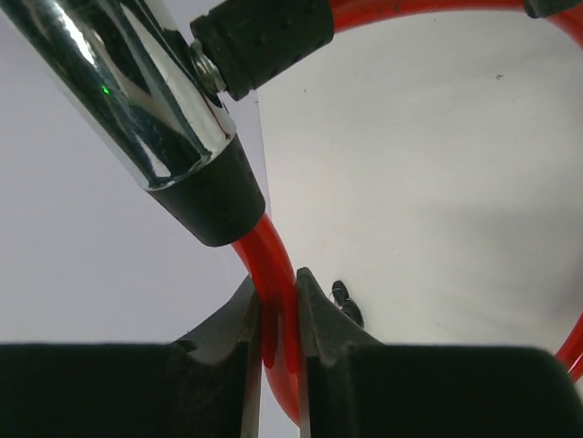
Estimate how far from the lens the point at (91,280) is. I need it in m.

0.50

is the camera less than 0.1 meters away from the point at (105,74)

yep

How far from the camera would you say the point at (211,275) is (m)?

0.57

Which object has the greater depth, the point at (420,57) or the point at (315,145)?

point at (315,145)

Distance of the point at (354,365) from camera < 0.02 meters?

nope

Could you estimate how far the point at (0,160) is from the camera (m)?

0.44

Please compute the straight-line distance between the point at (0,160) and the point at (91,280). I need it in m.

0.18

